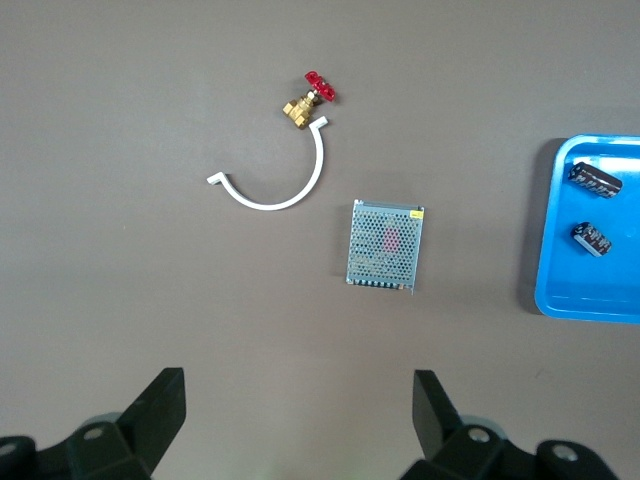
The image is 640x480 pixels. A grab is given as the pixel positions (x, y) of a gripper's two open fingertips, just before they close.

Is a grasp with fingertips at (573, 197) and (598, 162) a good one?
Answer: Yes

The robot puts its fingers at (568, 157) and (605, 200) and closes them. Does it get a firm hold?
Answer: Yes

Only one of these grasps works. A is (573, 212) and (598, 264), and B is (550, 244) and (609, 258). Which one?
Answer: A

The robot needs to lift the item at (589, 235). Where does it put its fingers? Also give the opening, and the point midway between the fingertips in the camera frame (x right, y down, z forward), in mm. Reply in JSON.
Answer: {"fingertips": [[572, 249], [598, 225]], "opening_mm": 50, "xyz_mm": [388, -9, 568]}

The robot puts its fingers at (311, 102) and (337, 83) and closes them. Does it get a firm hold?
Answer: Yes

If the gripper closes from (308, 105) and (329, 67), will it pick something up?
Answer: Yes

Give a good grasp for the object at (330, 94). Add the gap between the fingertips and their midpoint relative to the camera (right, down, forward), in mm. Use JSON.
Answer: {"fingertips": [[312, 99], [331, 78]], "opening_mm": 40, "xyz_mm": [-2, -222, 554]}

